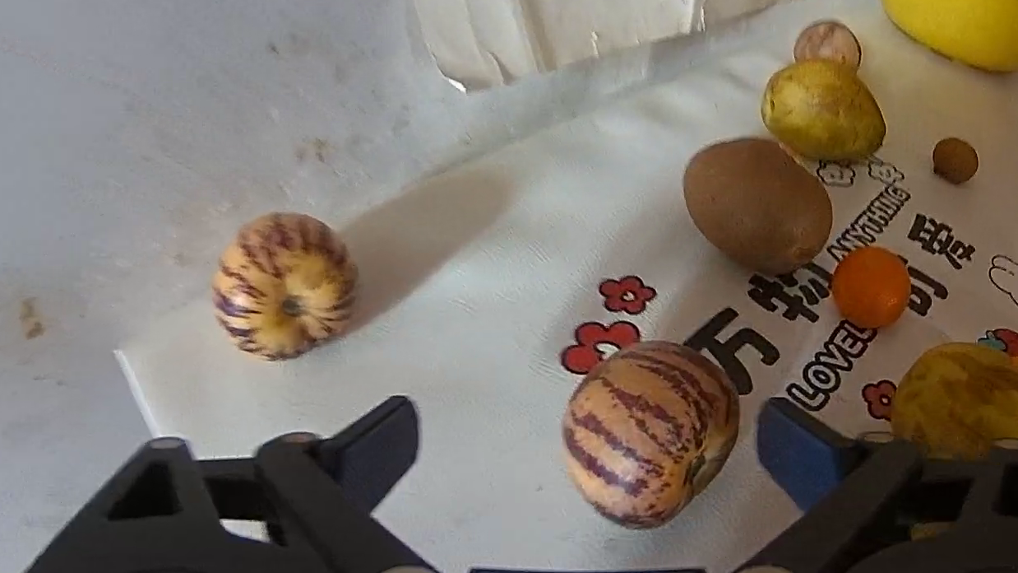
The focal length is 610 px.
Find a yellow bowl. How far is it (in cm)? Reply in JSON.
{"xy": [976, 16], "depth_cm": 39.7}
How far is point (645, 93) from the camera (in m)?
0.364
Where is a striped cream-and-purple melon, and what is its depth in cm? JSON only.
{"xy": [649, 430], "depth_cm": 14.7}
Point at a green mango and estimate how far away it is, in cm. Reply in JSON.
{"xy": [823, 109], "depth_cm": 29.1}
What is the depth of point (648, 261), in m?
0.255
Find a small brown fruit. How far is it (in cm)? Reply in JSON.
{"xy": [955, 160], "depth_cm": 30.8}
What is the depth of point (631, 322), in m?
0.231
